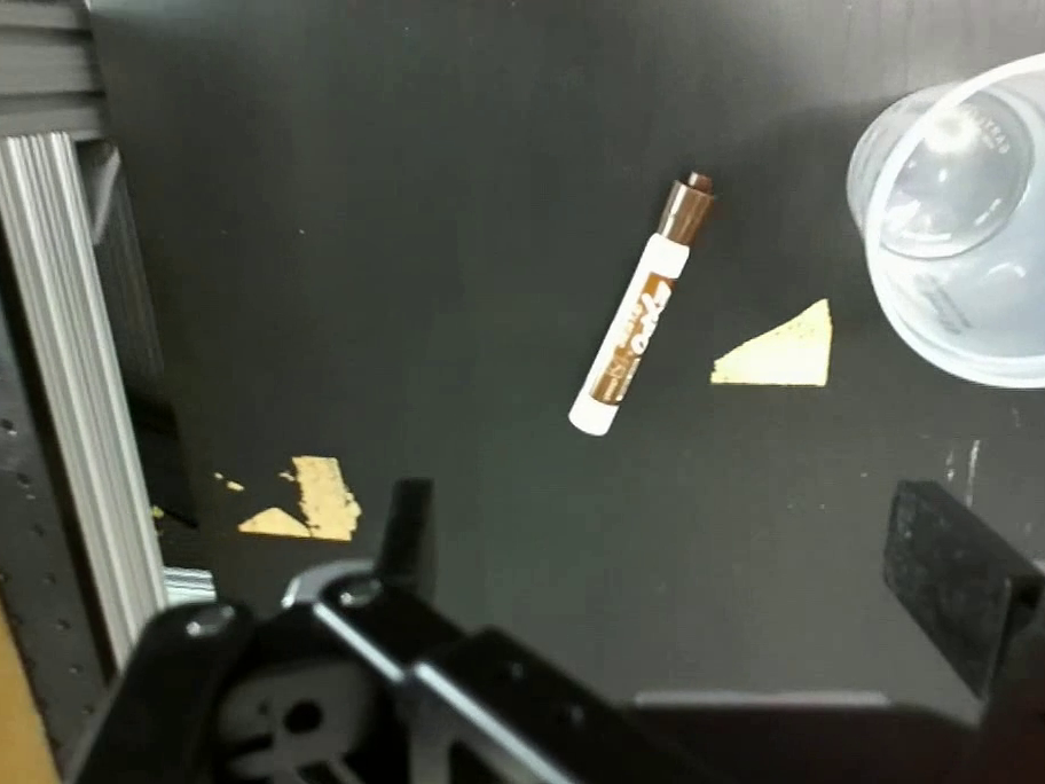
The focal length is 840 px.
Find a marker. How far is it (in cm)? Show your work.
Pixel: (690, 198)
Edge pixels: (585, 431), (701, 174)
Size in the image = √((701 − 585)² + (431 − 174)²) = 282 px
Physical size ≈ 12.2 cm
Distance from the camera = focal length × physical size / size in the image = 840 × 12.2 / 282 = 36.3 cm
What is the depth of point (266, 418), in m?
0.43
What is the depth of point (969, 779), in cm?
7.4
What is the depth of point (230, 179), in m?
0.39
